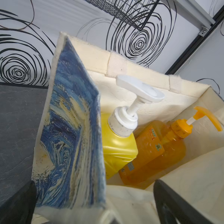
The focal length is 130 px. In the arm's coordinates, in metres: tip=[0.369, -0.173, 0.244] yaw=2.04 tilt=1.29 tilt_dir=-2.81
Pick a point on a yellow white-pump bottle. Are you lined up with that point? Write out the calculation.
Yellow white-pump bottle: pixel (117, 147)
Going straight down, the gripper lands at: (46, 223)
Offset right in the image ≈ 0.044 m
Offset up in the image ≈ 0.053 m
Image right, in the arm's axes = (cos(yaw), sin(yaw)) = (cos(2.04), sin(2.04)) = (-0.452, 0.892)
Image up, in the arm's axes = (-sin(yaw), cos(yaw)) = (-0.892, -0.452)
Move = offset right × image right + offset up × image up = 0.044 × (-0.452, 0.892) + 0.053 × (-0.892, -0.452) = (-0.067, 0.015) m
Goal = tip + move = (0.369, -0.173) + (-0.067, 0.015) = (0.302, -0.158) m
Distance to move = √((-0.067)² + 0.015²) = 0.069 m
Lined up (within 0.02 m)? 0.069 ≥ 0.02, so no
